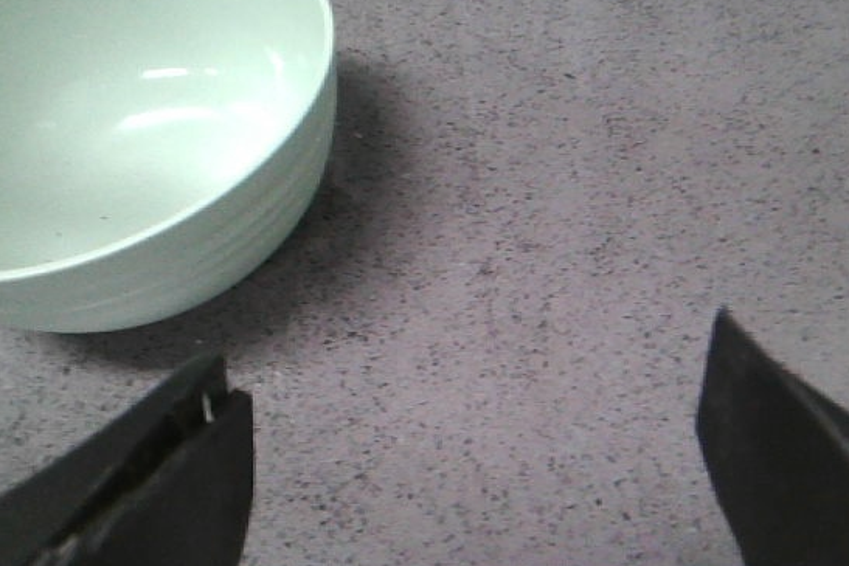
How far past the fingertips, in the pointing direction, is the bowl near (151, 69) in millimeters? ~283 mm
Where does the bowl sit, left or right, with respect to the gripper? left
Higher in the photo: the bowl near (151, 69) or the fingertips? the bowl near (151, 69)
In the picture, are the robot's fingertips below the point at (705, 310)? yes
